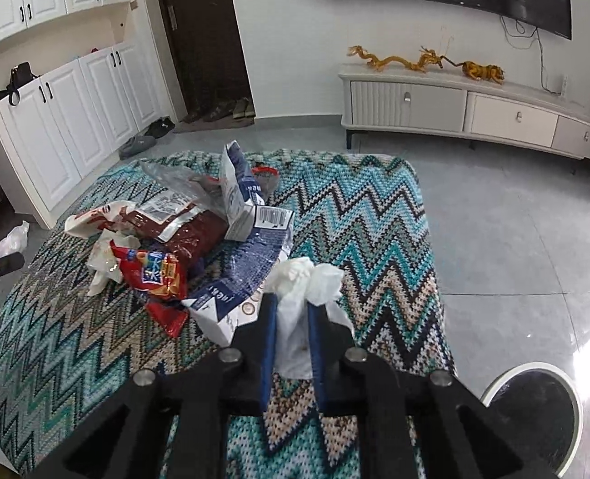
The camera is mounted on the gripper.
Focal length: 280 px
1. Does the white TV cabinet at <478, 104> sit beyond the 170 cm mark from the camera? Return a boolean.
false
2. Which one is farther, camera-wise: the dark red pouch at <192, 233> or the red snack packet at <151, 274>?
dark red pouch
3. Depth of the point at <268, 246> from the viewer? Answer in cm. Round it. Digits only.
24
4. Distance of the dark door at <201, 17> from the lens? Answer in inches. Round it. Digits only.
67
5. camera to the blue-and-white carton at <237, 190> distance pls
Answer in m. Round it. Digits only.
0.29
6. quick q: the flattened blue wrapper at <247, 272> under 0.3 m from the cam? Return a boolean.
true
